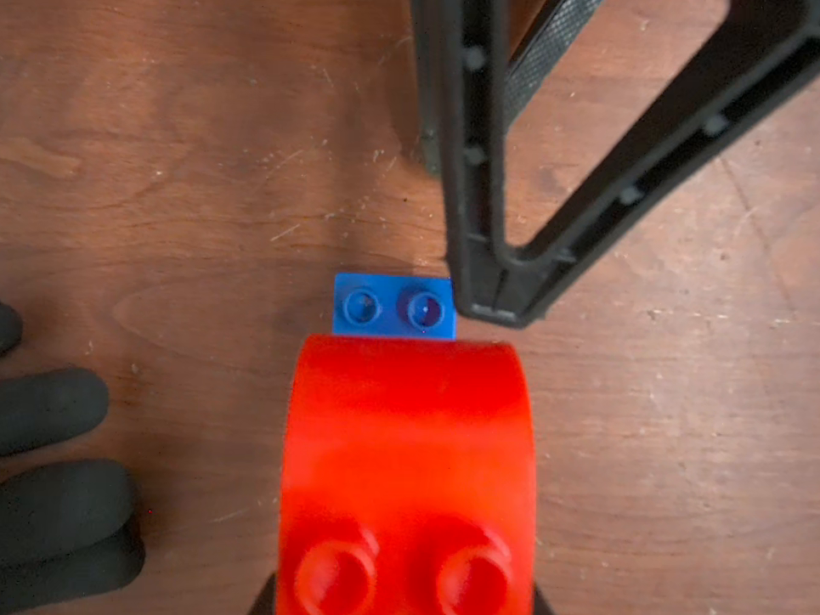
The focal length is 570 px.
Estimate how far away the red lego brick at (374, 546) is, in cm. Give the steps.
Actual span ≈ 3.4 cm
Endpoints: (278, 543), (535, 553)
Apparent span = √((535 − 278)² + (553 − 543)²) = 257 px
Depth = focal length × actual span / apparent span = 570 × 3.4 / 257 = 7.5 cm
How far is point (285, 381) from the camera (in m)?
0.19
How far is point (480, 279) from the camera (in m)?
0.12
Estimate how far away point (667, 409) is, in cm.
18.6
